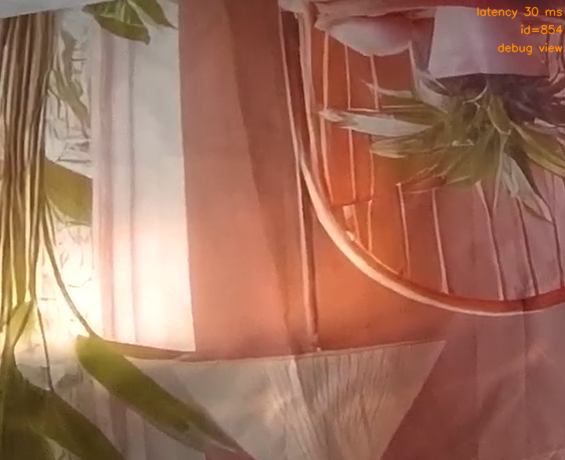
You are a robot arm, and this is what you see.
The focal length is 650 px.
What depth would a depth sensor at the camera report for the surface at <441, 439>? 57.5 cm
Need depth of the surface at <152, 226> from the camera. 62.0 cm
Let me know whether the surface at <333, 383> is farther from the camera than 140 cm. no
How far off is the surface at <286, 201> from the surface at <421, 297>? 15.5 cm
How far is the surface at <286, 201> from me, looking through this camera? 62.5 cm
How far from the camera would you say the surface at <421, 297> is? 60.4 cm
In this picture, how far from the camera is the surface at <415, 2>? 66.9 cm
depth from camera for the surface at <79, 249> 61.3 cm
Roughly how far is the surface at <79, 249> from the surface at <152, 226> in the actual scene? 7.5 cm
